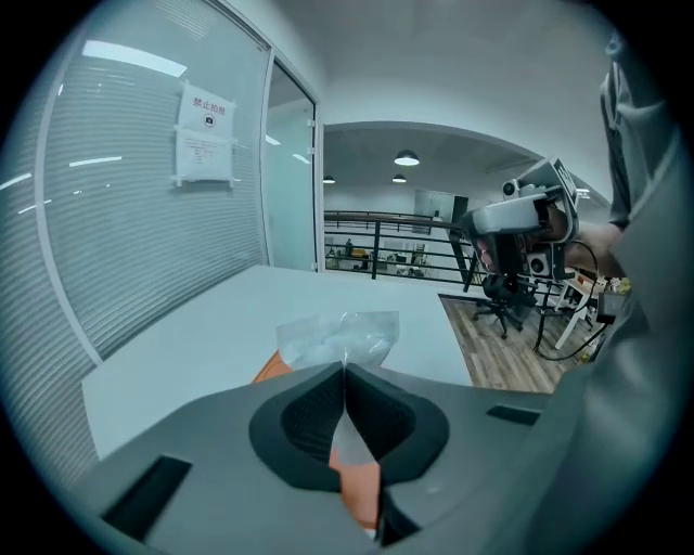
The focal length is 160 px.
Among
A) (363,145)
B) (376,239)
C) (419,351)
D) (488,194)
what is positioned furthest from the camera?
(488,194)

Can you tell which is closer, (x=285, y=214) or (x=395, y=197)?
(x=285, y=214)

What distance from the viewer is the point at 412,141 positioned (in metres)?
3.562

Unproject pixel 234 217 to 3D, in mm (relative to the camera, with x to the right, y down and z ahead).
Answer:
(-636, -336, 777)

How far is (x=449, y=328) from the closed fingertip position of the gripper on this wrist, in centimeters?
48.7

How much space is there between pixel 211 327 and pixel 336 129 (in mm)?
2386

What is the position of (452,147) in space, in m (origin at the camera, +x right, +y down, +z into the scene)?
(2.992, -3.718, 3.476)

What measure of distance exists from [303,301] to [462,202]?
7.454 m

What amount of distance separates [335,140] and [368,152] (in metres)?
1.055

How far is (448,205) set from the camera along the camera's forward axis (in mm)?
5611

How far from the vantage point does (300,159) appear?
139.8 cm

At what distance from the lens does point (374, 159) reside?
4.543 m

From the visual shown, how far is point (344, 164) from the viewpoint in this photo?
4.758 m

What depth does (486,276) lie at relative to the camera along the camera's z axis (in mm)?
1507

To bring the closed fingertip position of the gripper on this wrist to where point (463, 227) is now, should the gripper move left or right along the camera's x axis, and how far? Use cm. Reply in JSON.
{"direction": "right", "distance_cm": 10.9}

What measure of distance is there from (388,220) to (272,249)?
4.615 ft

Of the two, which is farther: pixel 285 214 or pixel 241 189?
pixel 285 214

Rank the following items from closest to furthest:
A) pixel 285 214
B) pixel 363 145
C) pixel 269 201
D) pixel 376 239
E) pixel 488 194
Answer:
pixel 269 201 → pixel 285 214 → pixel 376 239 → pixel 363 145 → pixel 488 194

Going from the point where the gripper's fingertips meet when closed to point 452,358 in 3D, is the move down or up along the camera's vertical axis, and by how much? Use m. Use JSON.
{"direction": "down", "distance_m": 0.160}

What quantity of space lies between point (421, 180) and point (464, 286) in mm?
4794

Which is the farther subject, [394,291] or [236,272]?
[236,272]

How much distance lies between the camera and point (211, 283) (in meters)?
0.683

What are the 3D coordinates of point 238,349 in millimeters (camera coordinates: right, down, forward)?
(-297, 195, 369)

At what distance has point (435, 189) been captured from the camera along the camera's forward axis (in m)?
5.152

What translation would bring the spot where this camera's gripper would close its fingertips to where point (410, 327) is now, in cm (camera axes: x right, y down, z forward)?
(18.3, 10.4, 36.3)

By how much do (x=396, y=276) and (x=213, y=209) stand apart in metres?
2.053

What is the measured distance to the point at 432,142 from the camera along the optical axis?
11.332 feet
